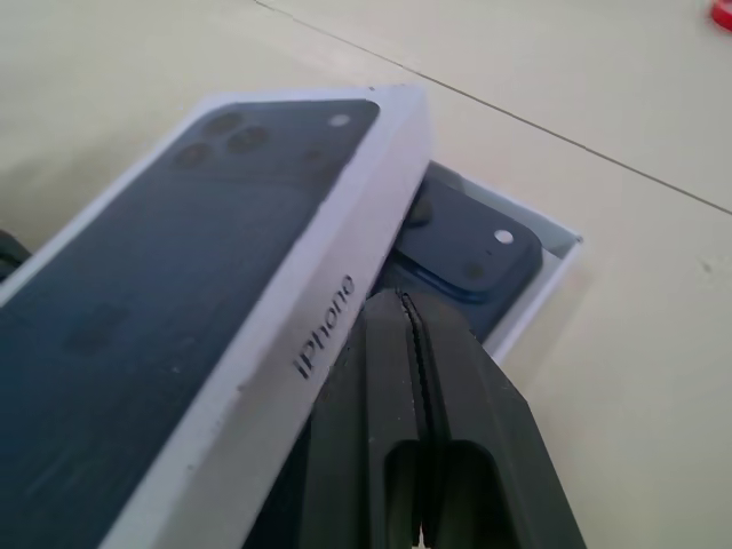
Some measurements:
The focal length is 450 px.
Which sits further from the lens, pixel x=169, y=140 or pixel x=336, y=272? pixel x=169, y=140
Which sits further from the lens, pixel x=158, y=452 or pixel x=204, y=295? pixel x=204, y=295
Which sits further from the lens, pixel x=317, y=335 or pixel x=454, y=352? pixel x=317, y=335
